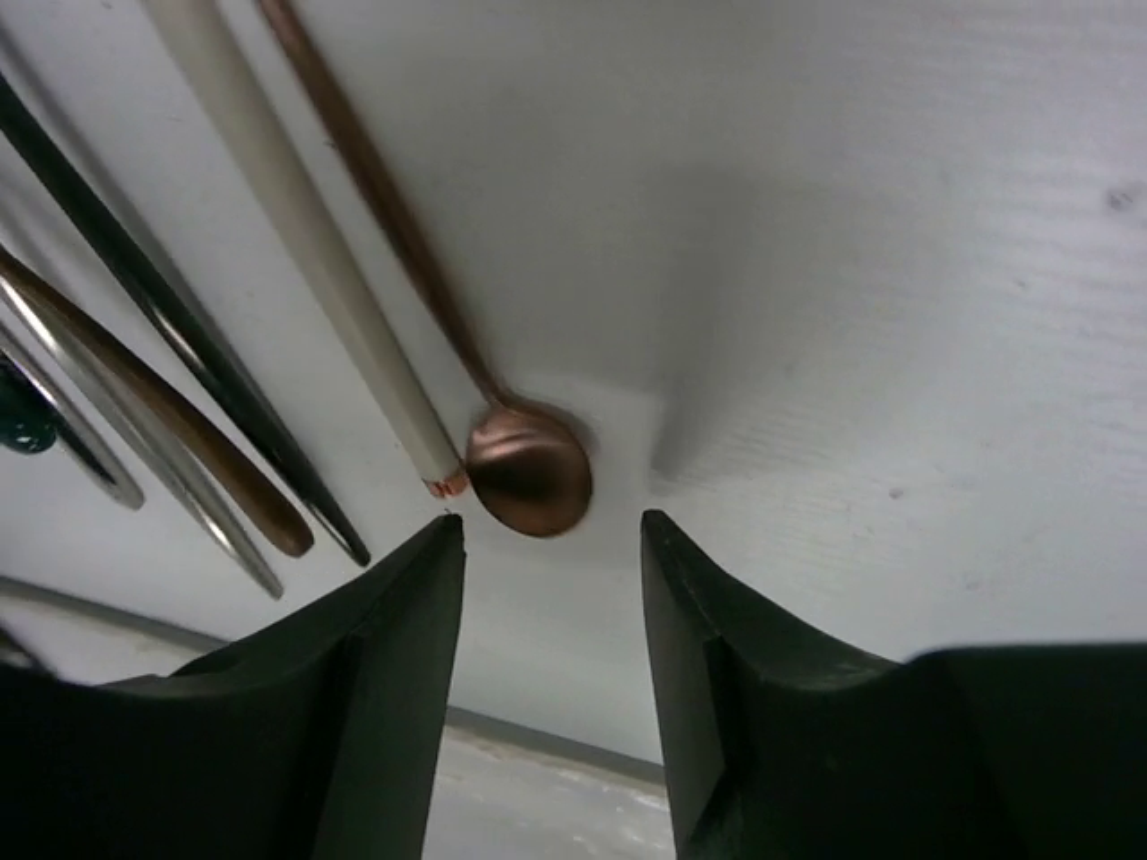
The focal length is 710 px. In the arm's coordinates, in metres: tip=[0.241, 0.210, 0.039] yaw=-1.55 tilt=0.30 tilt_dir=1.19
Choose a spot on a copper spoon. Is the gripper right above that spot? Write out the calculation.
Copper spoon: pixel (527, 464)
Spot straight below the gripper: (562, 500)
Error right in the image ≈ -0.008 m
Error up in the image ≈ 0.008 m
Image right, in the arm's axes = (cos(yaw), sin(yaw)) = (cos(-1.55), sin(-1.55)) = (0.021, -1.000)
Image up, in the arm's axes = (-sin(yaw), cos(yaw)) = (1.000, 0.021)
Move = error right × image right + error up × image up = -0.008 × (0.021, -1.000) + 0.008 × (1.000, 0.021) = (0.008, 0.008) m
Target = tip + move = (0.241, 0.210) + (0.008, 0.008) = (0.249, 0.218) m
Length of the move = √(0.008² + 0.008²) = 0.011 m
Lined up (within 0.02 m)? 0.011 < 0.02, so yes
